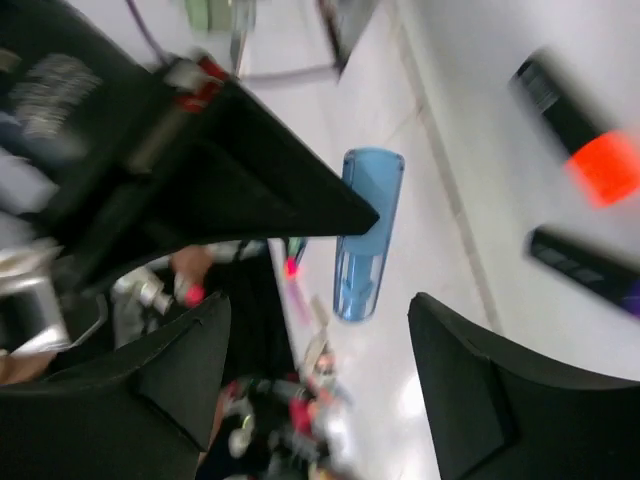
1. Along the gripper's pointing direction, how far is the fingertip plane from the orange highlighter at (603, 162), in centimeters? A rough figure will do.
Around 9 cm forward.
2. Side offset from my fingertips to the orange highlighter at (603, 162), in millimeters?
Estimate: 155 mm right.
